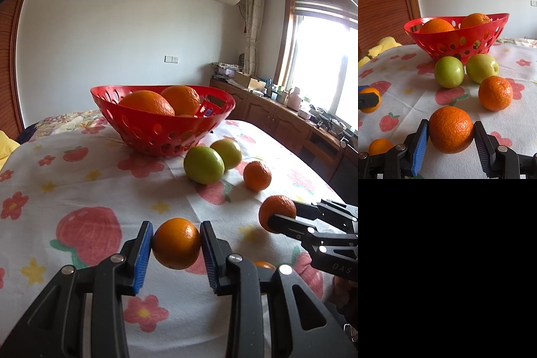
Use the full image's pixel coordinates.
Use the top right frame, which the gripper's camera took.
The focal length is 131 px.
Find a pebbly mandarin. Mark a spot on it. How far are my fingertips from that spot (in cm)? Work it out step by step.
Where the fingertips would meet: pixel (451, 124), depth ≈ 12.9 cm
Pebbly mandarin: pixel (450, 128), depth ≈ 10.0 cm
Ahead = object depth - fingertip depth = 10.0 - 12.9 = -2.9 cm
Right of the fingertips ≈ -0.1 cm
Down from the fingertips ≈ -0.5 cm
Distance = √(ahead² + right² + down²) = √((-2.9)² + (-0.1)² + (-0.5)²) = 2.9 cm
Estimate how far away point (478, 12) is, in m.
1.76
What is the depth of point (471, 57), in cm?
20.7
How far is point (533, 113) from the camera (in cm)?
14.9
